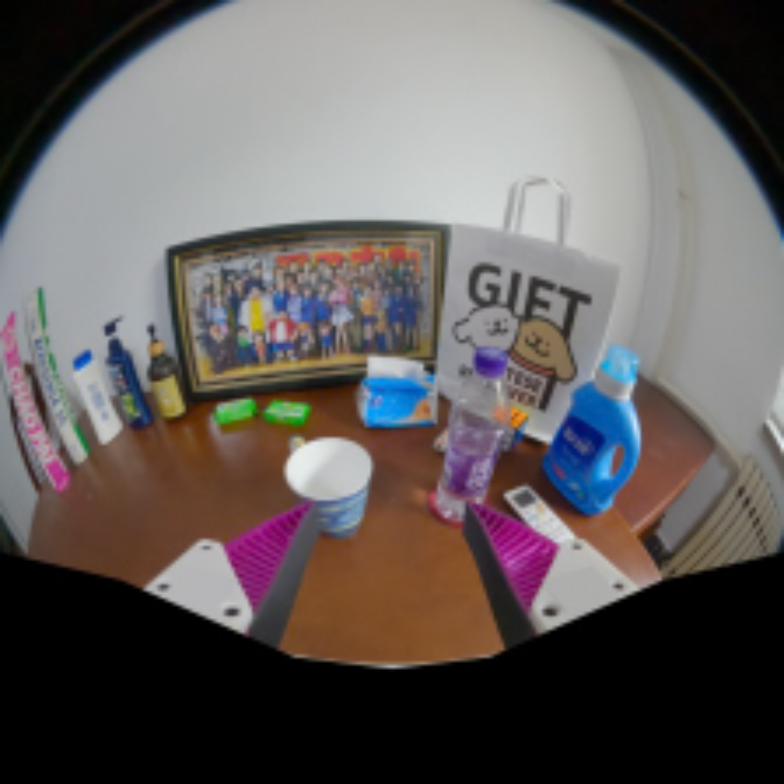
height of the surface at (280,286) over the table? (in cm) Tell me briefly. It's 22.1 centimeters up.
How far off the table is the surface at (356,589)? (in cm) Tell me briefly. It's 0.0 centimeters up.
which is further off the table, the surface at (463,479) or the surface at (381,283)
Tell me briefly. It's the surface at (381,283).
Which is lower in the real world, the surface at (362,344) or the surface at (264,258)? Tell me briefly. The surface at (362,344) is lower.
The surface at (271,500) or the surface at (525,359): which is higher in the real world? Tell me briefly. The surface at (525,359) is higher.
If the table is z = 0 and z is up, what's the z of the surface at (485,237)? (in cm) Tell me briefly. Its height is 33.5 centimeters.
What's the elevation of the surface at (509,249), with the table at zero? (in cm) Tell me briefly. It's 32.2 centimeters up.
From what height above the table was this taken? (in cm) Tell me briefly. It's 35.1 centimeters up.
